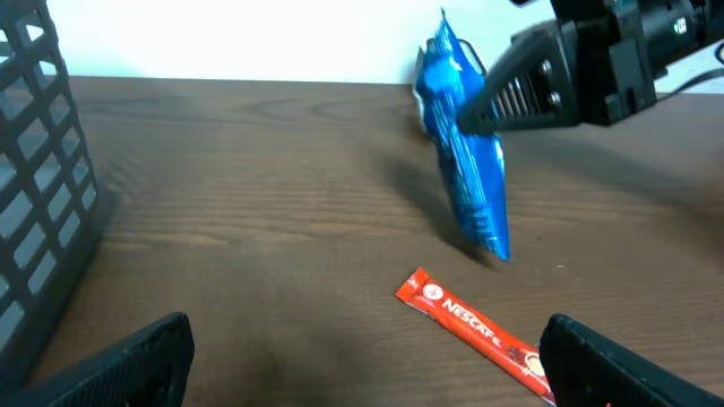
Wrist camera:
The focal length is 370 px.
**Question:** Tell me whether the jaws would still fall short of the long red snack wrapper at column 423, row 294 once pushed 30 cm along their axis.
**Answer:** Nope.

**Question:** Quick one: lateral offset from the jaws to the long red snack wrapper, in cm?
**Answer:** 4.6 cm to the right.

